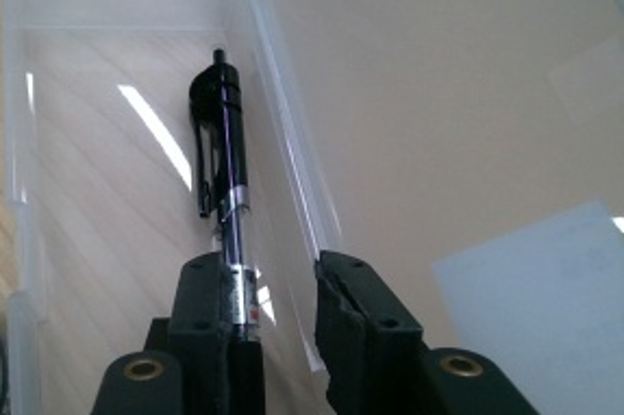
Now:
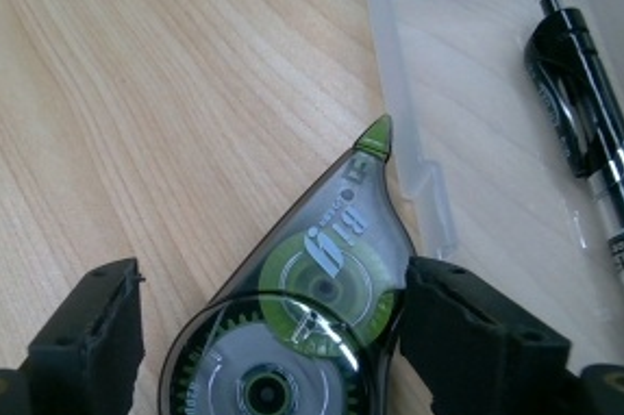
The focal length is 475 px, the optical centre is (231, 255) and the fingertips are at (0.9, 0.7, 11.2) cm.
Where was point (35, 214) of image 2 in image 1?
out of view
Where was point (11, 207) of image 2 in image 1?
out of view
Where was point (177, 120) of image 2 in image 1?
out of view
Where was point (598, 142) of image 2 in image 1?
[220, 185]
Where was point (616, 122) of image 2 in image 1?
[235, 172]
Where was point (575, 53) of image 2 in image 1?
[219, 104]
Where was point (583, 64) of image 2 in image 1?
[224, 115]
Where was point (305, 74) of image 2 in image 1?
out of view
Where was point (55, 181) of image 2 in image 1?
out of view
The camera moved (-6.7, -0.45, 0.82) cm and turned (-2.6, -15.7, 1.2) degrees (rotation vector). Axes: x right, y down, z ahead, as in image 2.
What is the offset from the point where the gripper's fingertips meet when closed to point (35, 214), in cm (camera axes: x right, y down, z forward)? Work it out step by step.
In image 1: out of view, so can't triangulate
Depth ~ 13.6 cm
Right of the camera = (x - centre x) * depth / focal length = (35 - 231) * 13.6 / 475 = -5.6 cm
Down from the camera = (y - centre y) * depth / focal length = (214 - 255) * 13.6 / 475 = -1.2 cm
From the fingertips = (right, down, depth) - fingertips = (-5.6, -1.2, 13.6) - (0.9, 0.7, 11.2) = (-6.5, -1.9, 2.4) cm
Between the fingers? no
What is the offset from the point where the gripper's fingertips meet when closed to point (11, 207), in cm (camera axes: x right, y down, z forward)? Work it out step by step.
In image 1: out of view, so can't triangulate
Depth ~ 13.8 cm
Right of the camera = (x - centre x) * depth / focal length = (11 - 231) * 13.8 / 475 = -6.4 cm
Down from the camera = (y - centre y) * depth / focal length = (207 - 255) * 13.8 / 475 = -1.4 cm
From the fingertips = (right, down, depth) - fingertips = (-6.4, -1.4, 13.8) - (0.9, 0.7, 11.2) = (-7.3, -2.1, 2.6) cm
Between the fingers? no
